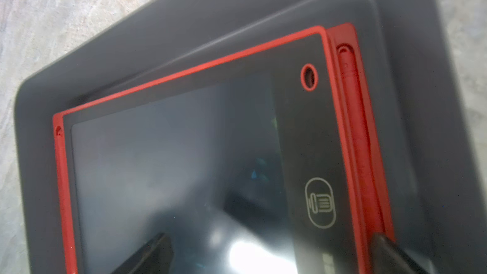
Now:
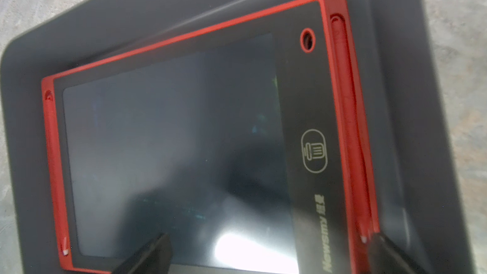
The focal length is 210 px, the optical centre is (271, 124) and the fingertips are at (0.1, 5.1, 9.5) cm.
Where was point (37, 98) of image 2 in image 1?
[49, 133]
